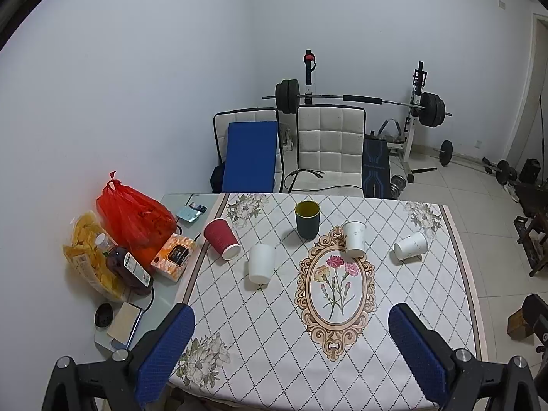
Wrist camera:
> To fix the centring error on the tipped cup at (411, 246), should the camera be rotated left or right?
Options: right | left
right
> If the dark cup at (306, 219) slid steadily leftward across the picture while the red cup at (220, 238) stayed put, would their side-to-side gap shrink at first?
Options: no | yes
yes
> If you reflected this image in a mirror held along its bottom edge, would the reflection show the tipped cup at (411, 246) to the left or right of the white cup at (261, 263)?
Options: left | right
right
